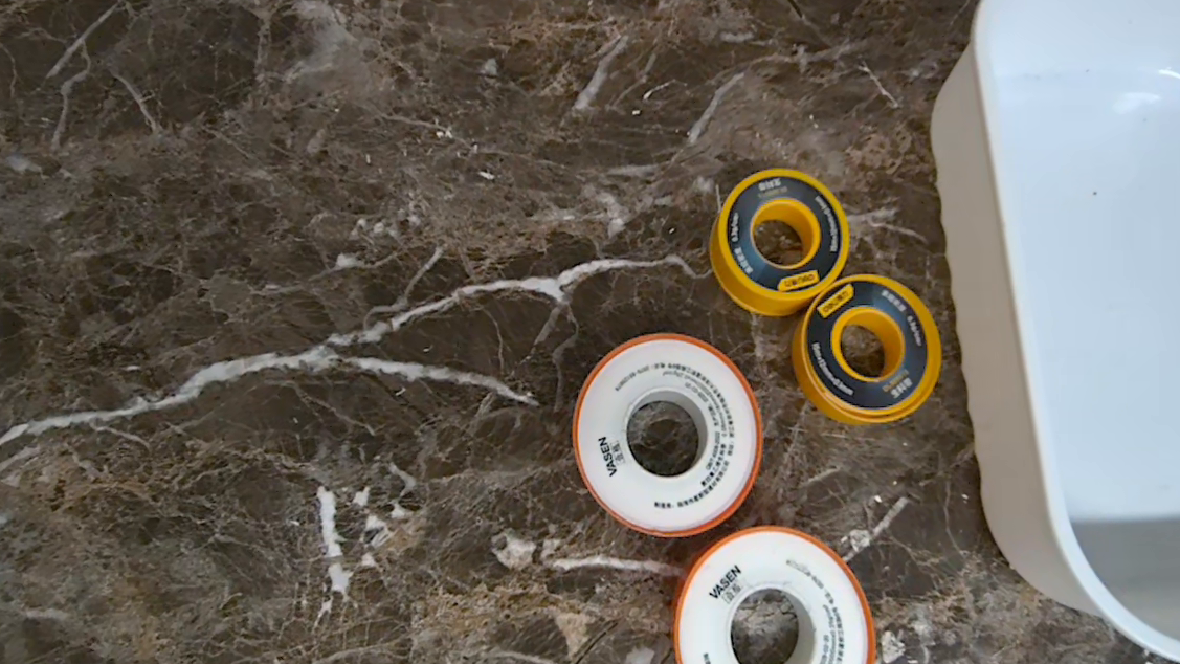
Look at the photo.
Input: Set the gripper width for the yellow dark-centred spool located at column 780, row 196: how wide is it?
Output: Approximately 6.0 cm
